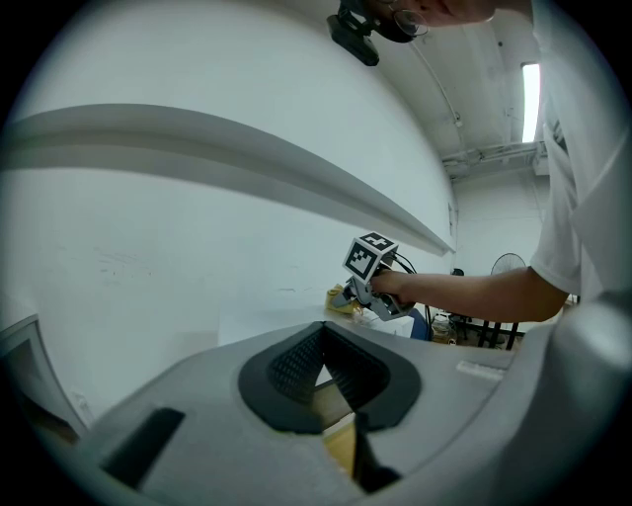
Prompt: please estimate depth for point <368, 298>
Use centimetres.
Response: 26.2 centimetres

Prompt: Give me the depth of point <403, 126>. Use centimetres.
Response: 102.6 centimetres

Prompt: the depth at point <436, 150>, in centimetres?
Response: 192.0 centimetres

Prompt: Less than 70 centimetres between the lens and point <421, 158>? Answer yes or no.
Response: no

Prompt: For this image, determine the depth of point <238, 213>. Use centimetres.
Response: 49.1 centimetres

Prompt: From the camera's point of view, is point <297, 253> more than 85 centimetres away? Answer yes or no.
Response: no

